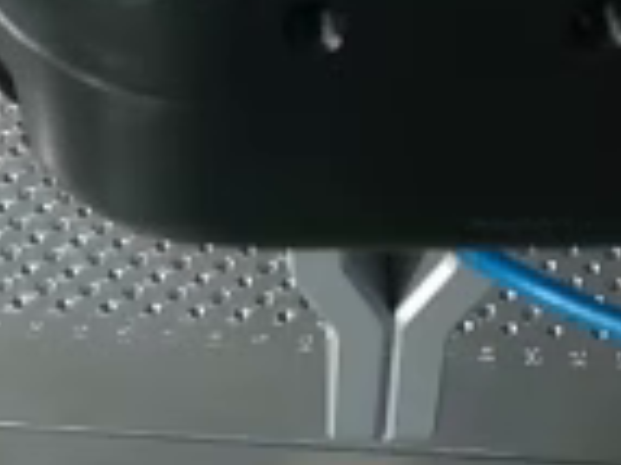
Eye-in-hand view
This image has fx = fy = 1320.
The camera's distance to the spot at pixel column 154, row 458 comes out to 20.8 in.
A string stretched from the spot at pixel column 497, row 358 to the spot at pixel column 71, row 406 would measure 7.3 in.
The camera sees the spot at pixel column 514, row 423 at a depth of 21.6 in.
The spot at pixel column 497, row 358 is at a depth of 22.6 in.
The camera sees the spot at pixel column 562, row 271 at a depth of 24.1 in.
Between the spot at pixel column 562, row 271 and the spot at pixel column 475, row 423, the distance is 4.0 in.
